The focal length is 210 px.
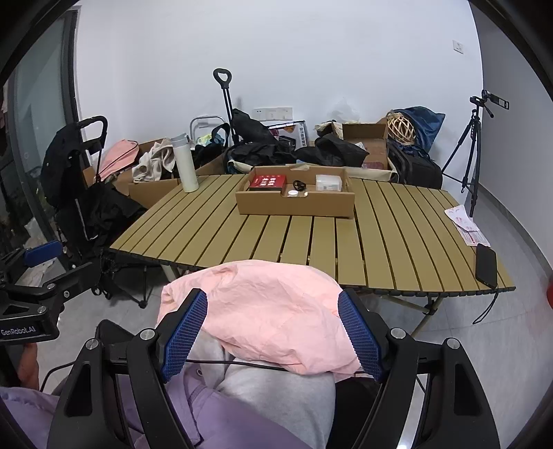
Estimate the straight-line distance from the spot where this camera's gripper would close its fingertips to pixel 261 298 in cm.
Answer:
13.1

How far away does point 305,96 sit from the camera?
1048mm

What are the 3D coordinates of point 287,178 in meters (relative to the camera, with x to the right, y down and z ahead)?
(0.048, -0.189, 0.703)

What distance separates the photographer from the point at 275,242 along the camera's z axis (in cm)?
47.4

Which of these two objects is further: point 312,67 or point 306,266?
point 312,67

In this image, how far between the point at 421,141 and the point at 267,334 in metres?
1.187

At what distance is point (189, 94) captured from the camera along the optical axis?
1153 millimetres

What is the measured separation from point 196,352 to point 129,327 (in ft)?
2.697

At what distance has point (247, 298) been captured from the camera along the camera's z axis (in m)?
0.258

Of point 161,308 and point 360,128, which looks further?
point 360,128

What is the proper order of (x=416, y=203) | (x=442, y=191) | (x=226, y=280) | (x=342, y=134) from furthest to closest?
(x=342, y=134)
(x=442, y=191)
(x=416, y=203)
(x=226, y=280)

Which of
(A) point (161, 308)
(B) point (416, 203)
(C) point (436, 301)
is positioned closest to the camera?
(A) point (161, 308)

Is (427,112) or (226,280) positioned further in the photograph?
(427,112)

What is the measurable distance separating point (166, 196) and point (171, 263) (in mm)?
421

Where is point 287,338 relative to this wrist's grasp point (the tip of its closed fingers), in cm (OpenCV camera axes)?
(1.4, 7.8, 8.5)

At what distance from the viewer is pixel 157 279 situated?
103.2 centimetres

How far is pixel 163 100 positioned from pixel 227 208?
127.4cm

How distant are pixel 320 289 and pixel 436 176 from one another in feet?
3.213

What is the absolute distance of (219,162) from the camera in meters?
1.122

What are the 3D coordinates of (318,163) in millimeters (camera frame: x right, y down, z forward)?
(180, -282, 796)

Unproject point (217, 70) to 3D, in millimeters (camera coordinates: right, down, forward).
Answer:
(-276, -823, 804)

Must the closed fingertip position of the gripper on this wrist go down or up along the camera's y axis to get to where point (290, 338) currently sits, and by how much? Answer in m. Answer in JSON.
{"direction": "down", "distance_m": 0.078}

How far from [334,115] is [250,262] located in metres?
1.121

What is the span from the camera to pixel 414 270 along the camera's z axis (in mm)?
366

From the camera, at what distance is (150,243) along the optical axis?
509 millimetres

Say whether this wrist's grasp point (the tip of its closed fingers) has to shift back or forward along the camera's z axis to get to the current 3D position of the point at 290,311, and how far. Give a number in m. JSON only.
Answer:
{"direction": "forward", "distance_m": 0.111}

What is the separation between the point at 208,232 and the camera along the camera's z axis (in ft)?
1.733
